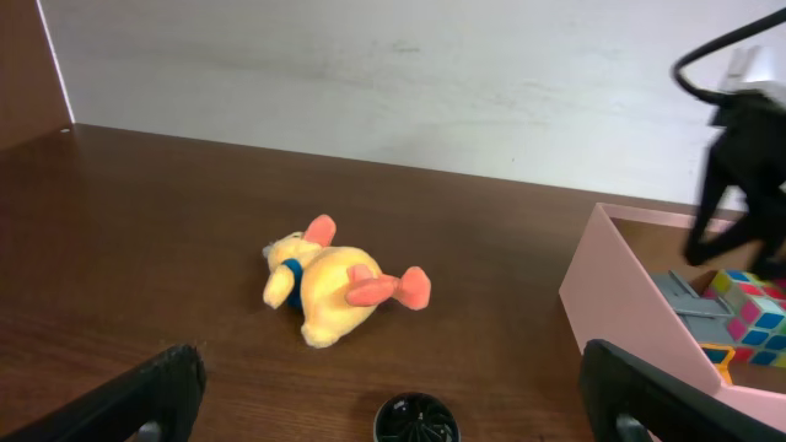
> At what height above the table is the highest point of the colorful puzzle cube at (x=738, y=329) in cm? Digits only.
3.8
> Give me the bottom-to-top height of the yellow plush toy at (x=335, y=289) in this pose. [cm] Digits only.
6.2
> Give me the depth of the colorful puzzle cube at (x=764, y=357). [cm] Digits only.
33.0
